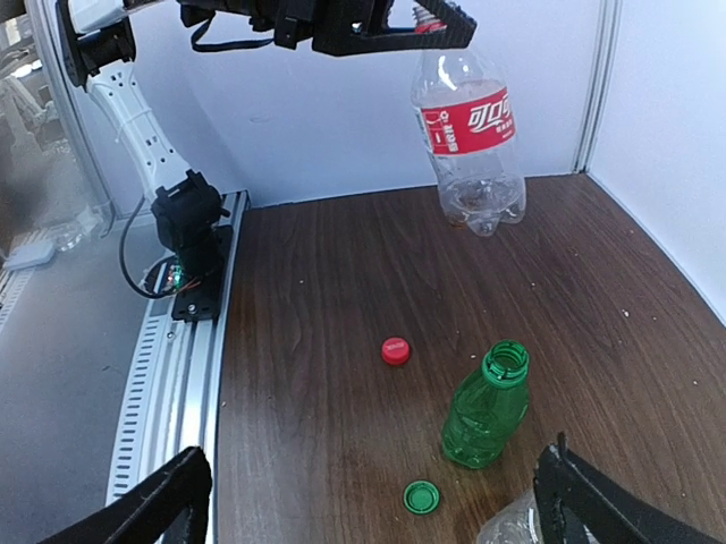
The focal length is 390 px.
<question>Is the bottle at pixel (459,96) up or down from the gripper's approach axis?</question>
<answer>Up</answer>
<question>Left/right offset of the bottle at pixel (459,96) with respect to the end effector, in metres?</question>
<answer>Right by 0.049 metres</answer>
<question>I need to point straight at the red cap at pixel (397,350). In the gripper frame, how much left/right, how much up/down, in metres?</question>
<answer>Right by 0.029 metres, down by 0.160 metres</answer>
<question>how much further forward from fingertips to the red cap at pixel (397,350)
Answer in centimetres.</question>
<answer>~28.2 centimetres</answer>
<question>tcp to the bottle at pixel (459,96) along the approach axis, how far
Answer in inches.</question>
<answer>~6.2 inches</answer>
